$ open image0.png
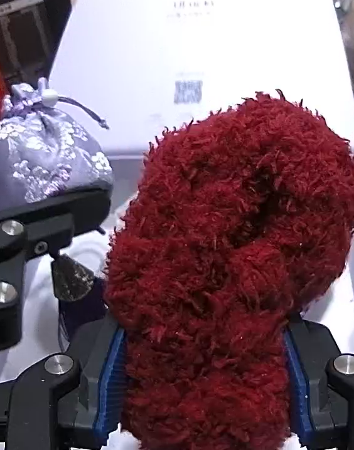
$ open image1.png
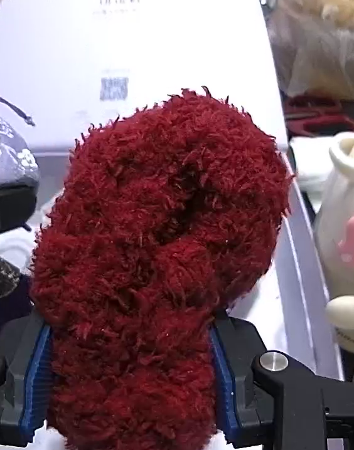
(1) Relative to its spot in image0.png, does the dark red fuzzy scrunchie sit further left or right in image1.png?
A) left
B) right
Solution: A)
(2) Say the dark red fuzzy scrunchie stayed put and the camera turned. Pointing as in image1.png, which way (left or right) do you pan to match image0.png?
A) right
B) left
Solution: B)
